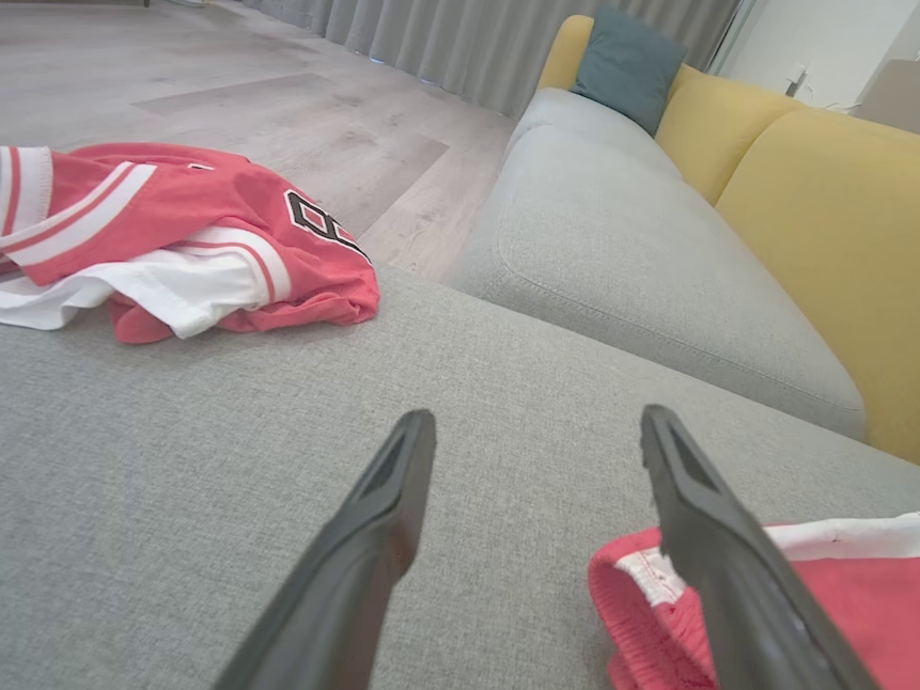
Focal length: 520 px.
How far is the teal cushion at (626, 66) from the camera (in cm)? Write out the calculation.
Real size ≈ 42.8 cm
Opposite edges: (588, 46), (668, 90)
Size in the image = √((668 - 588)² + (90 - 46)²) = 91 px
Distance = focal length · real size / size in the image = 520 · 42.8 / 91 = 244.6 cm
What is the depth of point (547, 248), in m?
0.628
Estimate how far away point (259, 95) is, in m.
1.801
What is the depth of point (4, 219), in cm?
24.0
